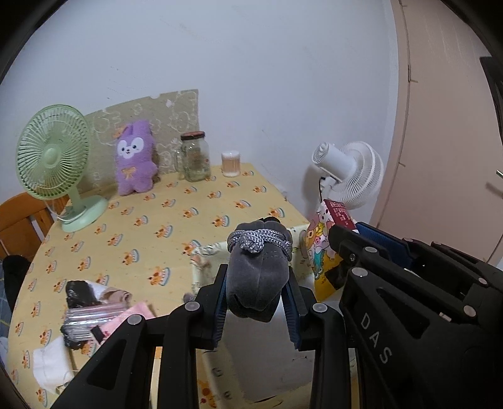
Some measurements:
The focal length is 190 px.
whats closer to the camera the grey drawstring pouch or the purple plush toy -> Going with the grey drawstring pouch.
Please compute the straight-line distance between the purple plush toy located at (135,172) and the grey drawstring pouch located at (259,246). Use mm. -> Approximately 519 millimeters.
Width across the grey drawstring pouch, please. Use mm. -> About 31 millimeters across.
